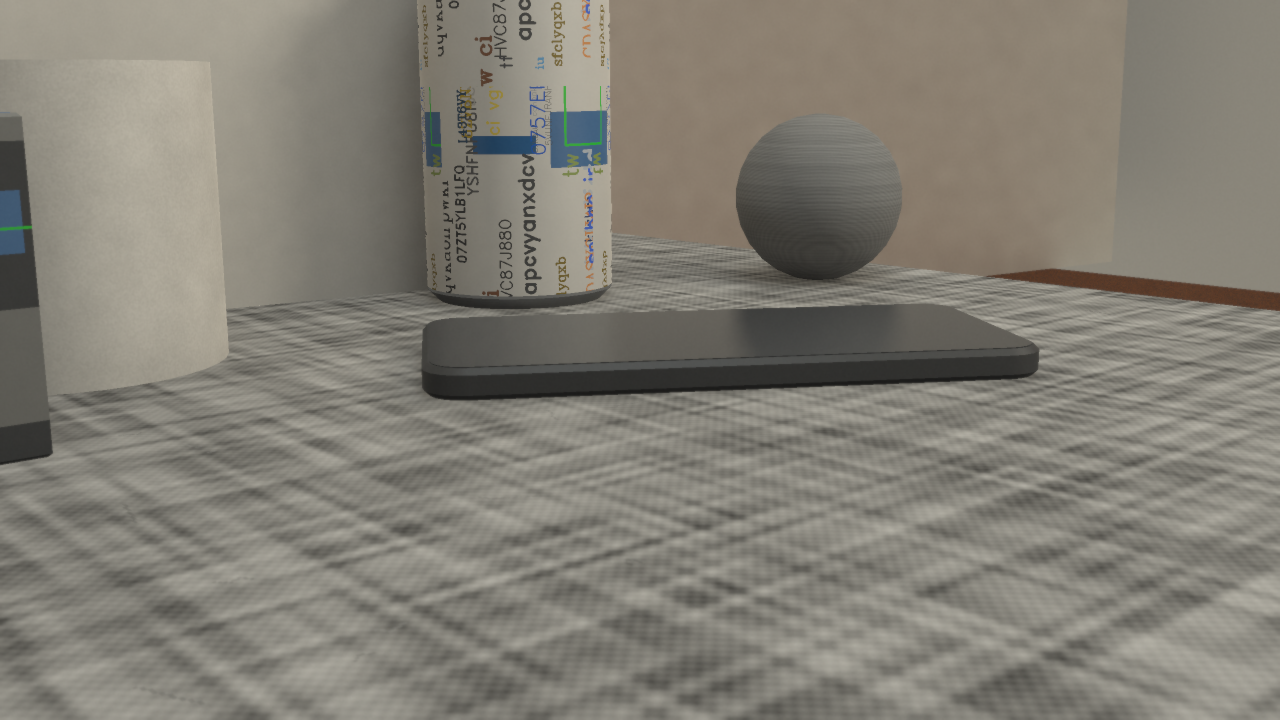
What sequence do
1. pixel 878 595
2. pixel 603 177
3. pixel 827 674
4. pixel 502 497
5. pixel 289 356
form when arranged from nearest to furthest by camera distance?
1. pixel 827 674
2. pixel 878 595
3. pixel 502 497
4. pixel 289 356
5. pixel 603 177

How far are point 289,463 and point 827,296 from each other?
258 mm

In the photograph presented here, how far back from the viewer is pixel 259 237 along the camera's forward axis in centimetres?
47.8

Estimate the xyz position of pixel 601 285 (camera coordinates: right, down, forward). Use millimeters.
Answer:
(-13, -26, 484)

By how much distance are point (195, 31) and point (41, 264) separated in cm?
14.5

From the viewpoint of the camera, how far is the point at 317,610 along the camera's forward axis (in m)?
0.20

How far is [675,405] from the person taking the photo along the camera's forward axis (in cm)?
32.9

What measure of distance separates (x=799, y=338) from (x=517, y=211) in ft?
0.43

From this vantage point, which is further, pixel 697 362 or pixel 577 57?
pixel 577 57

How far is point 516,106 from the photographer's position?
0.45 m

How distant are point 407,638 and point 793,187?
33.8 centimetres

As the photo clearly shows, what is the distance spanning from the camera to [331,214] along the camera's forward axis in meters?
0.49

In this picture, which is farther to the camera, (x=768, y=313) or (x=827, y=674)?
(x=768, y=313)

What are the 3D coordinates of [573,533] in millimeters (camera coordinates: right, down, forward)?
(-11, 30, 236)

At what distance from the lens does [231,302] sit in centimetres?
47.6

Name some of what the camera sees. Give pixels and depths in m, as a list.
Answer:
- ball (819, 196): 0.499 m

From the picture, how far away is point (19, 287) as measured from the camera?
277 mm

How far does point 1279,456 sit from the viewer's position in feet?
0.92
